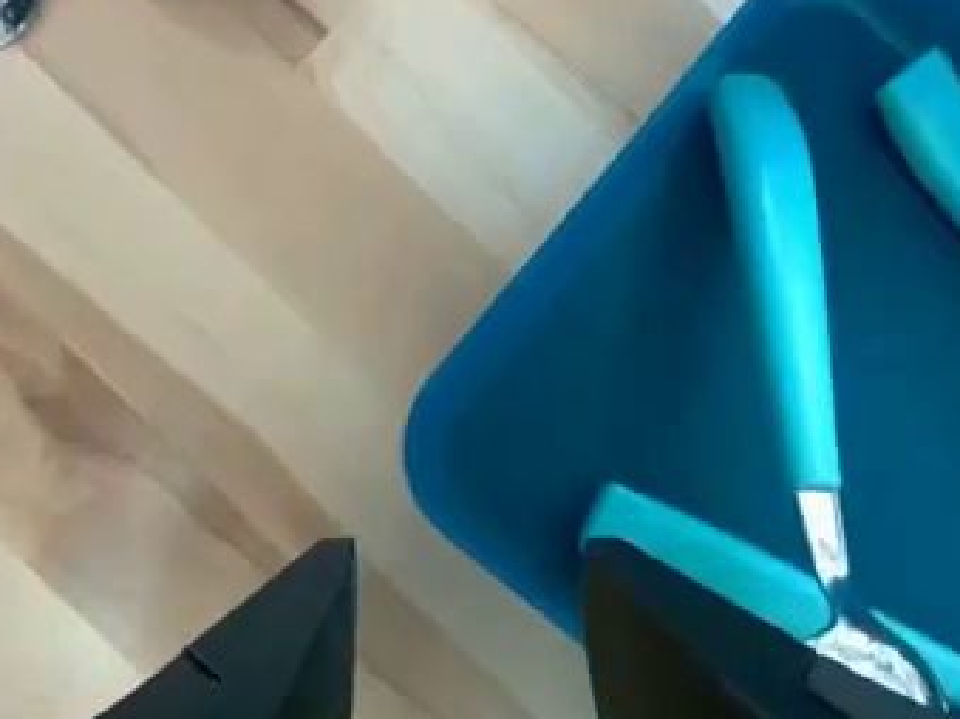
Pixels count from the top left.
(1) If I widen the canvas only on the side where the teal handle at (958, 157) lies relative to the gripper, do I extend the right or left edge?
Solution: right
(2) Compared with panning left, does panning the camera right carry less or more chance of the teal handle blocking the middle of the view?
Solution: more
